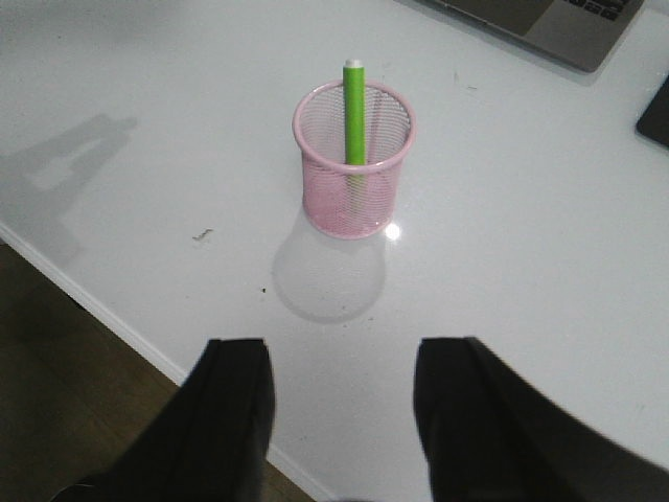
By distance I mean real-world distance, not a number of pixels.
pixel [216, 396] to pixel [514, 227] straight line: 39.6 centimetres
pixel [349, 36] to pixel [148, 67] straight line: 21.8 centimetres
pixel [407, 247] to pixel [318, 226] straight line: 7.7 centimetres
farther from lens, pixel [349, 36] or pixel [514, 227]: Pixel [349, 36]
